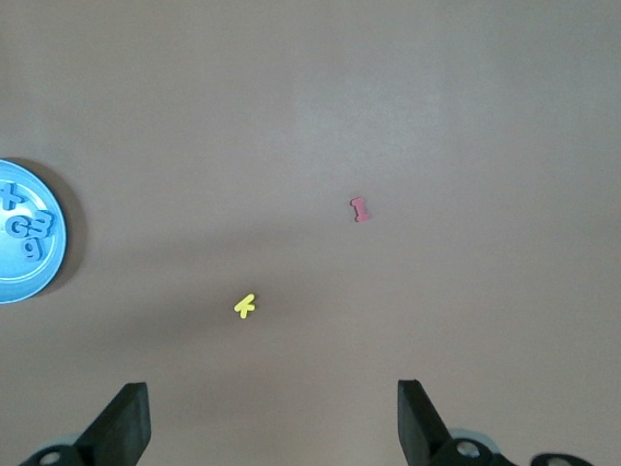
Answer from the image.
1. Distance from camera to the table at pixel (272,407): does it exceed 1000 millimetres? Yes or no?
No
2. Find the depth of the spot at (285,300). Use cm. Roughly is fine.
61 centimetres
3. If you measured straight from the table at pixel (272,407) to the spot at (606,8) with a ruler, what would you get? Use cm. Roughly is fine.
72 centimetres
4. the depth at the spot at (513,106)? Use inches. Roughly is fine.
23 inches
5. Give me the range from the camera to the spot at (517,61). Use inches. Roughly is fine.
22 inches
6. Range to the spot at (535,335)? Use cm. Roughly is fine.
62 centimetres
